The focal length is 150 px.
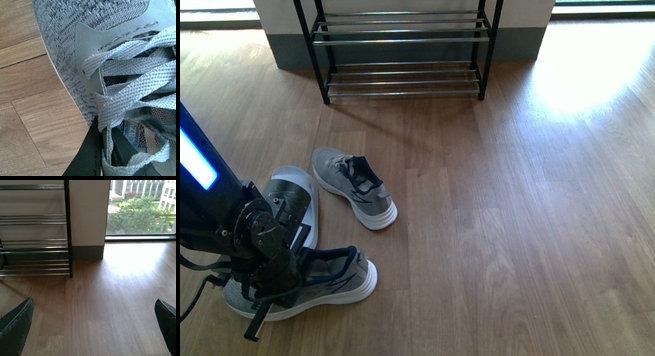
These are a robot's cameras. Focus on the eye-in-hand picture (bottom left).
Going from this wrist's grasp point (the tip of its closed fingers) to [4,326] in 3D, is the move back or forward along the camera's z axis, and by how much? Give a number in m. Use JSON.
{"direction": "back", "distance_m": 0.033}

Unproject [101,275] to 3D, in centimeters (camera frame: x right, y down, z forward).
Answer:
(8.9, 5.3, 99.0)

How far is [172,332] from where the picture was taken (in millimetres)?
83

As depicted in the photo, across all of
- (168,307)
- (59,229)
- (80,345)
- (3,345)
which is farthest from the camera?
(59,229)

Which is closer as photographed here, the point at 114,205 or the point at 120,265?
the point at 120,265

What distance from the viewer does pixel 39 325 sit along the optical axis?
0.65m

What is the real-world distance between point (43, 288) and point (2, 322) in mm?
835

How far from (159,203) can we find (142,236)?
33.9 cm

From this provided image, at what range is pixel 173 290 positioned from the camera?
878mm

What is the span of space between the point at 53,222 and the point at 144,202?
96.0 centimetres

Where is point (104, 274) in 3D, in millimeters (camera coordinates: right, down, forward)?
(116, 46, 1004)

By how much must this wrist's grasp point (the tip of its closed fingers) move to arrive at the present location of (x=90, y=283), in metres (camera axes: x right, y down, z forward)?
(0.008, 0.074, 0.817)

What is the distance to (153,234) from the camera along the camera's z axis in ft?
5.06

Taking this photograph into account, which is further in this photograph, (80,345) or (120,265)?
(120,265)

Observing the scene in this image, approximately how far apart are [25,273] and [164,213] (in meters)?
1.40

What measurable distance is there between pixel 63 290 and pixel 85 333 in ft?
1.00

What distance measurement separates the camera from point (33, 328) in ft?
2.10

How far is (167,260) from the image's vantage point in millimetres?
1188

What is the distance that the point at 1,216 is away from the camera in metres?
0.90

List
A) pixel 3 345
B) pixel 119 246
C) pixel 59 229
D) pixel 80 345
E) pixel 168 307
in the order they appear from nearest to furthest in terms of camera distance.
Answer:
pixel 3 345
pixel 168 307
pixel 80 345
pixel 59 229
pixel 119 246

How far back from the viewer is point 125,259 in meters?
1.19

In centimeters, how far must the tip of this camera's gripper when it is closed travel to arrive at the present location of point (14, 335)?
5.1

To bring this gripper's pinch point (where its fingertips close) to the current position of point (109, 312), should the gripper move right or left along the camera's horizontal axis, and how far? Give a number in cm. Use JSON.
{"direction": "right", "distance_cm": 10.1}

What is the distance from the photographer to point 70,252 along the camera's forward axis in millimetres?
858

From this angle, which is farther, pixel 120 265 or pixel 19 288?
pixel 120 265

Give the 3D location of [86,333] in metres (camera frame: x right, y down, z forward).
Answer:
(-0.006, 0.284, 0.632)

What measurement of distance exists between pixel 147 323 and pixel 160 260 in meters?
0.67
